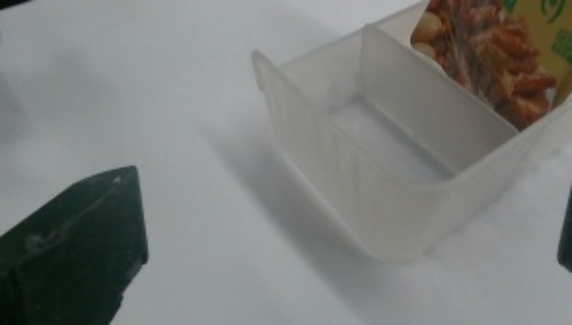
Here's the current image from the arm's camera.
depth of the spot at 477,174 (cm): 17.2
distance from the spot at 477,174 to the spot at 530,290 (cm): 10.0
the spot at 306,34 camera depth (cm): 38.0
